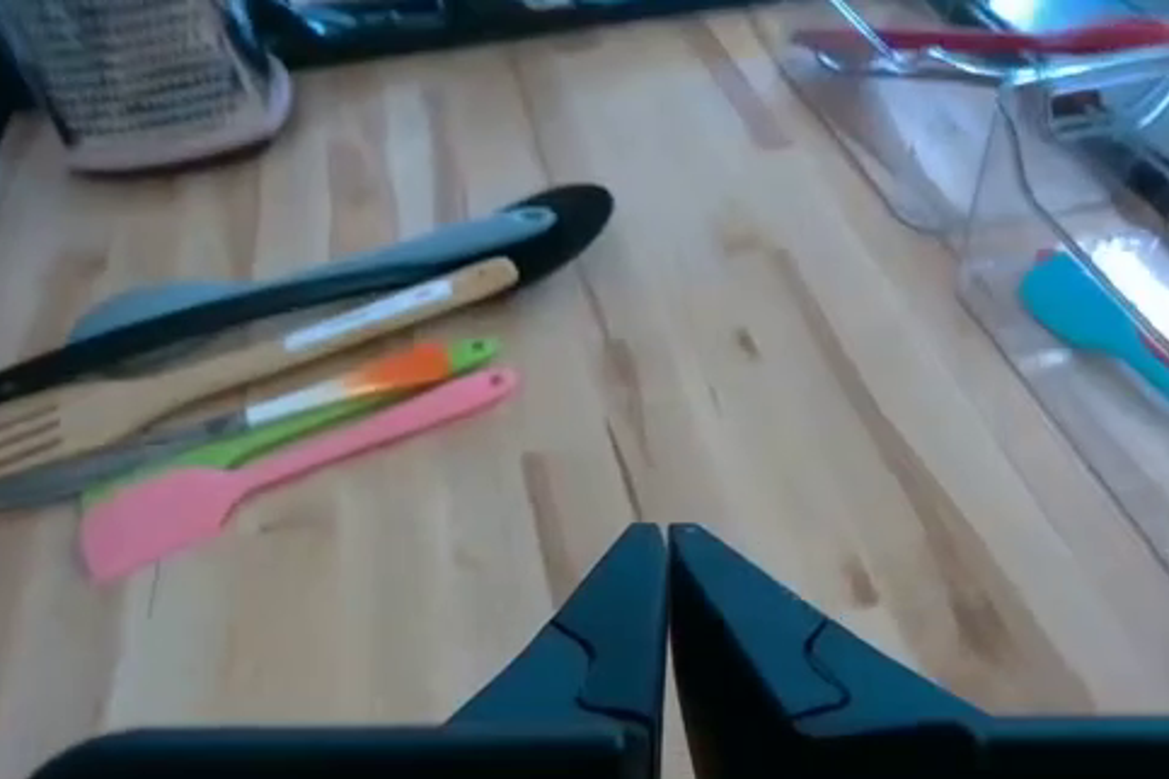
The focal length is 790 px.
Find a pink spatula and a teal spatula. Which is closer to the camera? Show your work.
Pink spatula: at (168, 511), depth ≈ 34.9 cm
Teal spatula: at (1078, 310), depth ≈ 40.7 cm
Depths: 34.9 < 40.7
Closer: pink spatula
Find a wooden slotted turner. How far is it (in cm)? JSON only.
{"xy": [66, 422], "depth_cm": 37.2}
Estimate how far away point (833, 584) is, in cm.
32.6
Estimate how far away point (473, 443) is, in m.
0.375
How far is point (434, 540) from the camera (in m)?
0.342
